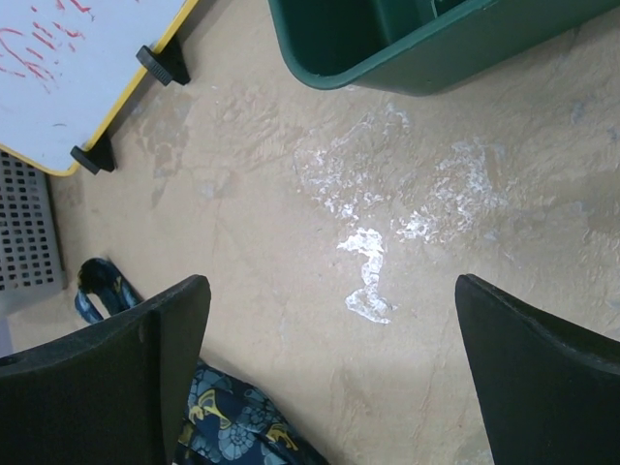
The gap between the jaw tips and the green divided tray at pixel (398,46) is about 3 inches.
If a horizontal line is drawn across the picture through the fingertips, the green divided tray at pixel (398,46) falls above it.
